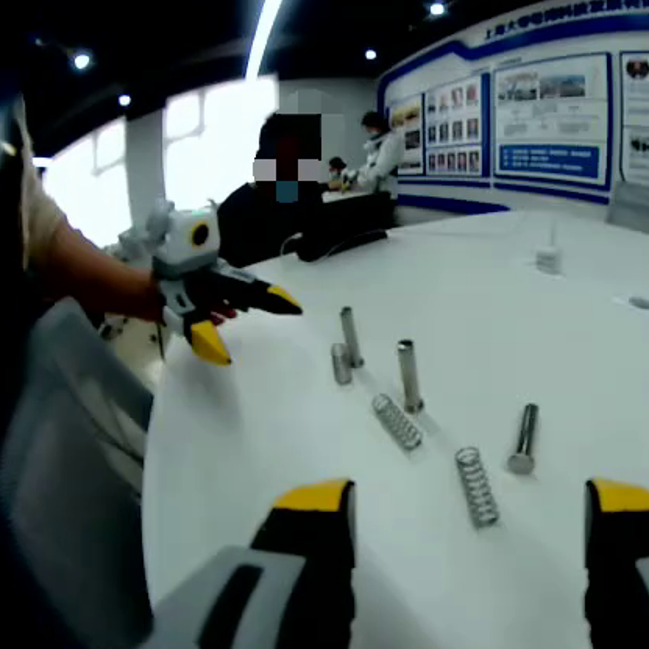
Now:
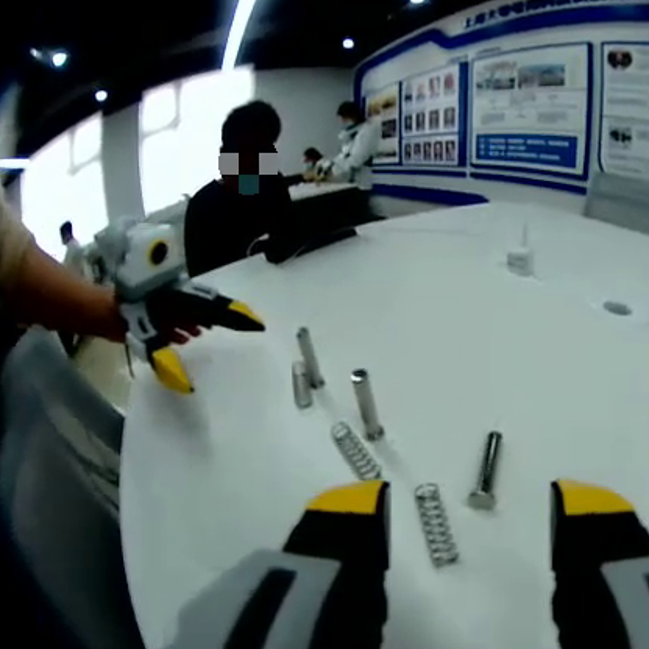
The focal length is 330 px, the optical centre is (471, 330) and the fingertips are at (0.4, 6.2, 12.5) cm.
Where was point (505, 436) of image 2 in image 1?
[540, 409]
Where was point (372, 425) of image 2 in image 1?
[412, 398]
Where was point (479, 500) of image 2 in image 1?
[519, 462]
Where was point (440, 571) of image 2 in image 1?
[480, 532]
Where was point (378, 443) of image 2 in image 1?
[418, 415]
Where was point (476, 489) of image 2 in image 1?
[515, 453]
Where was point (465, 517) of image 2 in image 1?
[505, 480]
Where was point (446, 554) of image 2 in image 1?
[487, 515]
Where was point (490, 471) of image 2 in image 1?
[528, 439]
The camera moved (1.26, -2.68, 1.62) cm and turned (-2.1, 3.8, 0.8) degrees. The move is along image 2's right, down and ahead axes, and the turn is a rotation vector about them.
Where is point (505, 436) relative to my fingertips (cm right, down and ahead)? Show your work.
Match in image 1: (540, 409)
Lens distortion: small
Without the rotation = (540, 409) rotated by (2.1, -3.8, -0.8) degrees = (518, 395)
Parallax in y = 395 - 436 = -41 px
Pixels from centre = 395 - 330 = 65 px
Depth = (focal length × move down - pixels from centre × move ahead) / parallax = (330 × (-2.68) - 65 × 1.62) / (-41) = (-884.4 - 105.3) / (-41) = -989.7 / (-41) = 24.1 cm
Right of the camera ≈ 2.6 cm
Down from the camera ≈ 8.1 cm
Offset = (right, down, depth) - fingertips = (2.6, 8.1, 24.1) - (0.4, 6.2, 12.5) = (2.2, 1.9, 11.6) cm
Would the fingertips close on that exact spot? no
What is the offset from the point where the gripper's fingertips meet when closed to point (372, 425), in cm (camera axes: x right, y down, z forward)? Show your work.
Match in image 1: (412, 398)
Lens distortion: too large to triangulate
Depth ≈ 22.2 cm
Right of the camera ≈ -7.1 cm
Down from the camera ≈ 6.8 cm
Offset = (right, down, depth) - fingertips = (-7.1, 6.8, 22.2) - (0.4, 6.2, 12.5) = (-7.5, 0.6, 9.7) cm
Would the fingertips close on that exact spot? no
